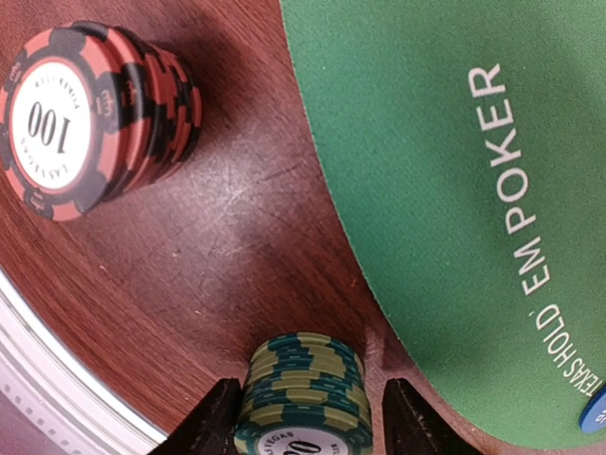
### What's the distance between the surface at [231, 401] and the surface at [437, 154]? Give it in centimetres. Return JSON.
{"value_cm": 9.1}

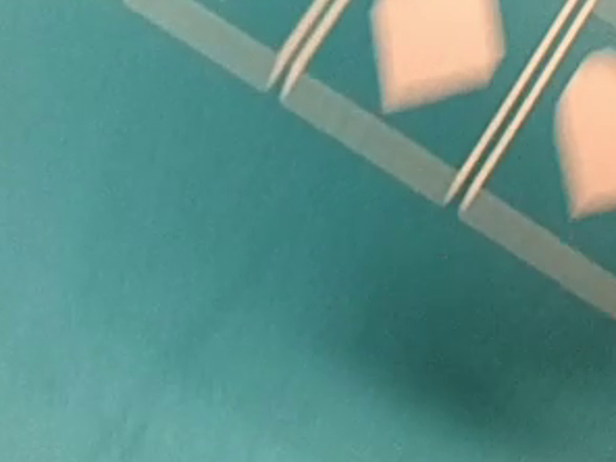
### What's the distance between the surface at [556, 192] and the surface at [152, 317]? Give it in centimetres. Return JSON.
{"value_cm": 9.0}

